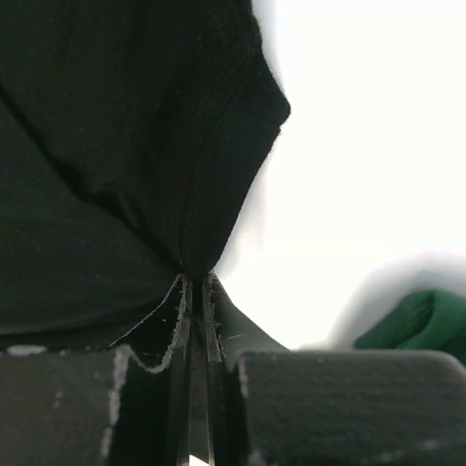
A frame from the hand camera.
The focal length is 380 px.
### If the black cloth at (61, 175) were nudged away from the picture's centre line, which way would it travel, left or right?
left

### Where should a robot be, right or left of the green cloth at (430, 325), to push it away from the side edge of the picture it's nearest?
right

